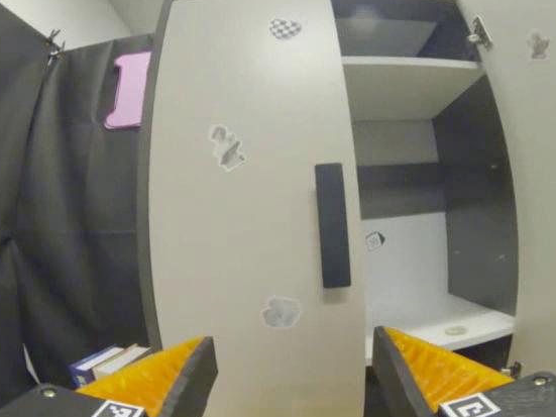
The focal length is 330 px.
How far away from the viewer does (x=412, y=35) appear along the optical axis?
53.6 centimetres

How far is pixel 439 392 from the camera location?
8.7 cm

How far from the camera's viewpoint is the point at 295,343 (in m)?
0.37

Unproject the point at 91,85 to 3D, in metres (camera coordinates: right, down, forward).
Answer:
(-0.642, -0.454, 0.890)

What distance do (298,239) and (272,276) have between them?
2.27 inches

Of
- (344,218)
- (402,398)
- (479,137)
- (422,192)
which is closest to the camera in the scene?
(402,398)

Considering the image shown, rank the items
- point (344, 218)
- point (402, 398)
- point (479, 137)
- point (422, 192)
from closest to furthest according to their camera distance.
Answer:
point (402, 398), point (344, 218), point (479, 137), point (422, 192)

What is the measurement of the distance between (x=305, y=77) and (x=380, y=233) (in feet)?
1.36

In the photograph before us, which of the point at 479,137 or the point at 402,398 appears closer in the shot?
the point at 402,398

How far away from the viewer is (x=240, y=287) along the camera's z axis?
0.38 metres

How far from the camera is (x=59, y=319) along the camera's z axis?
82.7 cm

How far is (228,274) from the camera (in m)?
0.38

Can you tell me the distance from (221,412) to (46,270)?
80.8 cm

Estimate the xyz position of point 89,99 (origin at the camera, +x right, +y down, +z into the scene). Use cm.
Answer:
(-63.6, -39.3, 88.7)

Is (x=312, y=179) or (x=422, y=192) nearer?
(x=312, y=179)

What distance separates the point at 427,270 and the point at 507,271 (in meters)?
0.23

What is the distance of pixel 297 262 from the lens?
37.5cm

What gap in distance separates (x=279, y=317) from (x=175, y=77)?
38.4 cm

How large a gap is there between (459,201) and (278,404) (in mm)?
522

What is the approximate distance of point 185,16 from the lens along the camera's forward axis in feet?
1.34

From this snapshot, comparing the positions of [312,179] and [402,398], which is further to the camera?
[312,179]

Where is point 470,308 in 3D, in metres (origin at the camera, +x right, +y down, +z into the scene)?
(0.357, 0.224, 0.506)

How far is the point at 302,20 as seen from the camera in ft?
1.31
